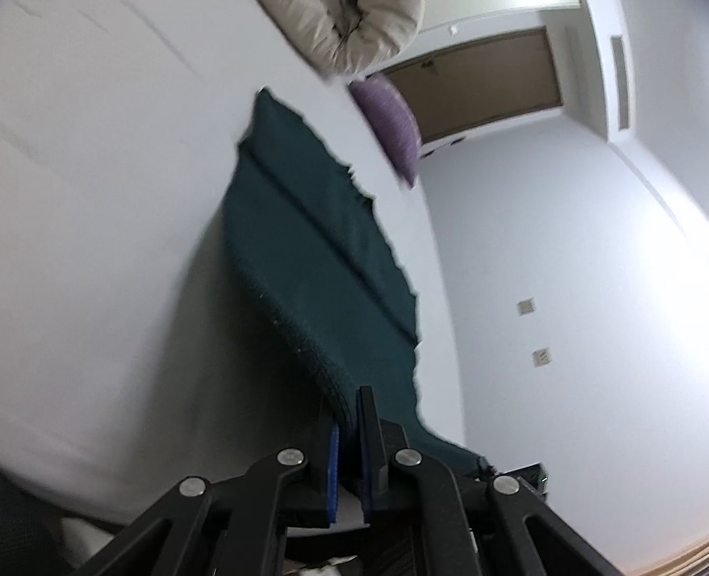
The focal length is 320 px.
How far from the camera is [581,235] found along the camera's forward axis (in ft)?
5.412

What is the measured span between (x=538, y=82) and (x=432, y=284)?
2602 millimetres

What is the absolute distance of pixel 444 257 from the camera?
80.33 inches

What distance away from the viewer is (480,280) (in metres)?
1.835

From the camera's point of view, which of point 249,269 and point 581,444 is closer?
point 249,269

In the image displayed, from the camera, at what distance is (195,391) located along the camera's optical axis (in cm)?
18.3

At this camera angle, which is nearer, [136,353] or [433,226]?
[136,353]

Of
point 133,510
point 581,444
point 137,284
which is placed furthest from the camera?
point 581,444

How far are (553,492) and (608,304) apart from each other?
103.9cm

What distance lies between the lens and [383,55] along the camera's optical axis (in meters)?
0.572

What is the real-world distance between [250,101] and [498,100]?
281.8 centimetres

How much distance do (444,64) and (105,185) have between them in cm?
279.9

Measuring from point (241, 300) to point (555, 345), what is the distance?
1676 millimetres

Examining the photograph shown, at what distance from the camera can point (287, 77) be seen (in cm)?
47.1

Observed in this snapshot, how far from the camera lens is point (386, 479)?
0.072 m

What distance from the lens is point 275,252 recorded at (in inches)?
11.84

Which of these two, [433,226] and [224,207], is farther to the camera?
[433,226]

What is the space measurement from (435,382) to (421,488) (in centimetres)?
69.2

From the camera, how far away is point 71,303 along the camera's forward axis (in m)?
0.119

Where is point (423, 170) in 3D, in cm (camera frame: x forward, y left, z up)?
(261.1, -59.7, 102.3)

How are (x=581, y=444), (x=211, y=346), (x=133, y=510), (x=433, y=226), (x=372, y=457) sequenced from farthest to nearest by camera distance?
(x=433, y=226) > (x=581, y=444) > (x=211, y=346) > (x=133, y=510) > (x=372, y=457)

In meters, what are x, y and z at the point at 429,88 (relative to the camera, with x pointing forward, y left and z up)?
(2.272, -0.632, 1.694)

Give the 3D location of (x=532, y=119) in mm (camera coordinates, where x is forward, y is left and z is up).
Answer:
(2386, -1680, 1615)
